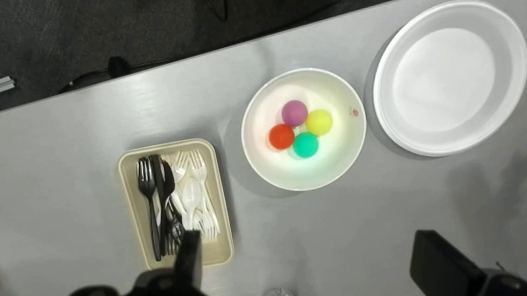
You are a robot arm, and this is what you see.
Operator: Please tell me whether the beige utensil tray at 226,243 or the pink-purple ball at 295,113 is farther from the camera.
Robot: The beige utensil tray.
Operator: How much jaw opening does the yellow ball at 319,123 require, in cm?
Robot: 3.9 cm.
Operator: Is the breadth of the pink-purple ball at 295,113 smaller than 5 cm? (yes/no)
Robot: Yes.
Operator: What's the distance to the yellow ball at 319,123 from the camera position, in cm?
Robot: 58.6 cm.
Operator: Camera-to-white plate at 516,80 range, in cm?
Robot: 58.1 cm.
